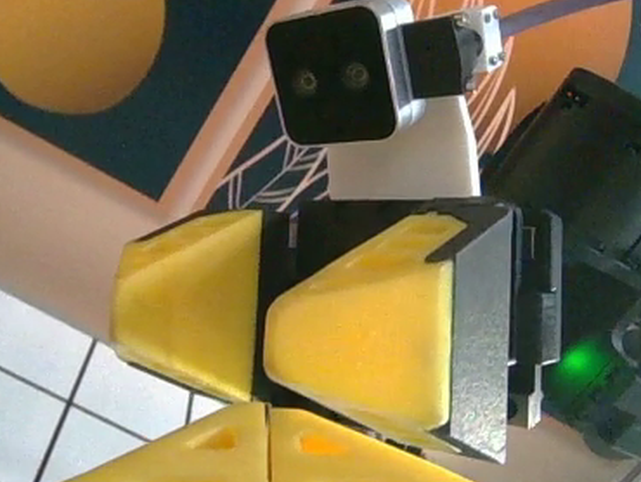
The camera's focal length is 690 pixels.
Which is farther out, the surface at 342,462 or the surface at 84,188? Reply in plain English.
Of the surface at 342,462 and the surface at 84,188, the one farther from the camera is the surface at 84,188.
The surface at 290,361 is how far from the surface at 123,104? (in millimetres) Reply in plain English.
Going straight from the surface at 123,104 to the surface at 290,361 covers 534 millimetres.
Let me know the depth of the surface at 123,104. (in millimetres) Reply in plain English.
The surface at 123,104 lies at roughly 616 millimetres from the camera.
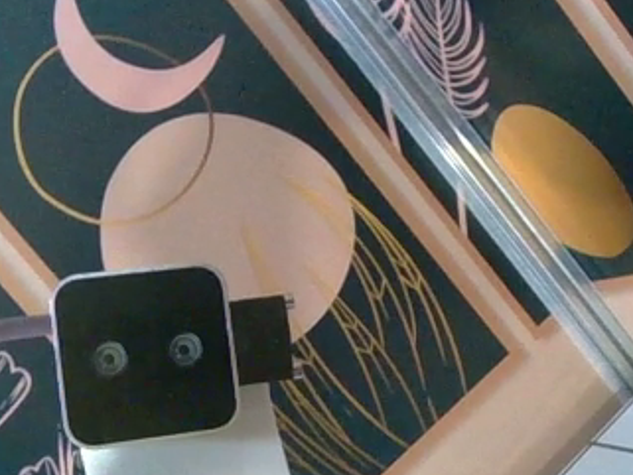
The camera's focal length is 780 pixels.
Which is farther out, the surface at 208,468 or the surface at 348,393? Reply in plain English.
Of the surface at 208,468 and the surface at 348,393, the one farther from the camera is the surface at 348,393.
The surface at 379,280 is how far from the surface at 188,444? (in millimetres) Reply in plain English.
Going straight from the surface at 188,444 to the surface at 379,280 covers 628 millimetres.
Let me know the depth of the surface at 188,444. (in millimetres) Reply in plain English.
The surface at 188,444 lies at roughly 191 millimetres from the camera.
